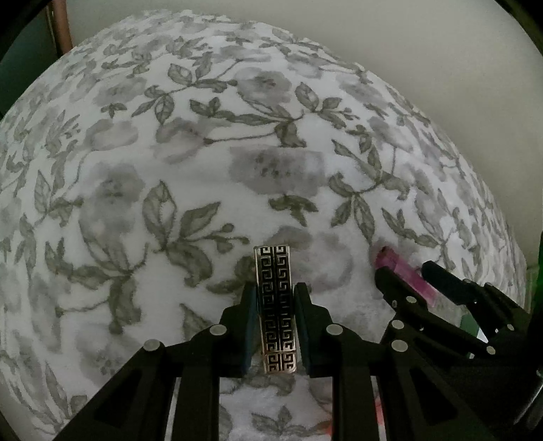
Estimate how far from the lens the spot at <351, 178> is. [centimeters]
=> 18 centimetres
camera to the spot at <301, 318> distance pls
[centimeters]
=> 9 centimetres
Is it the spot at <121, 204> or the spot at <236, 403> that's closer to the camera?
=> the spot at <236, 403>
The patterned lighter at pixel <276, 308> vs the spot at <115, 149>, which is nearer the lens?
=> the patterned lighter at pixel <276, 308>
please estimate depth for the spot at <244, 95>
[centimeters]
=> 19 centimetres
